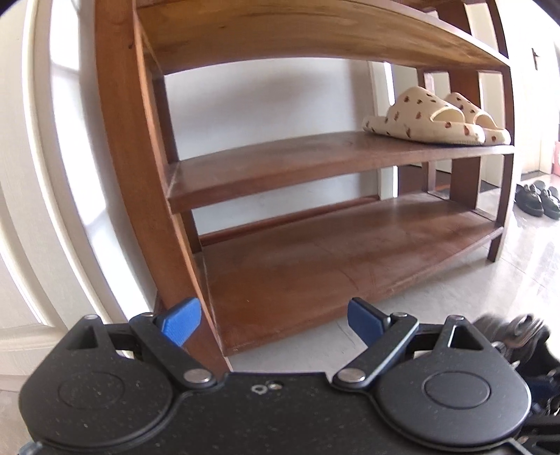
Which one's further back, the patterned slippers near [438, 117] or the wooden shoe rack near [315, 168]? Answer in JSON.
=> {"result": "patterned slippers"}
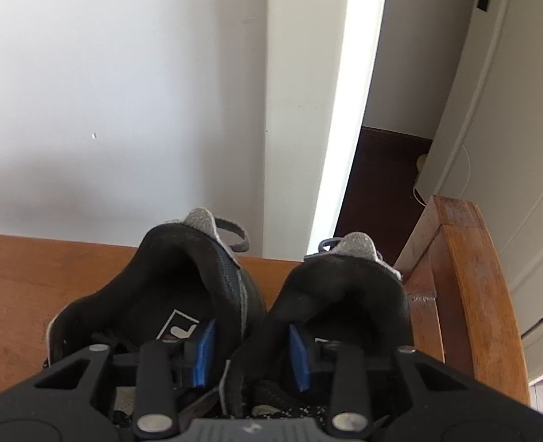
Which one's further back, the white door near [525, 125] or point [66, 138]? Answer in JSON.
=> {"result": "white door near [525, 125]"}
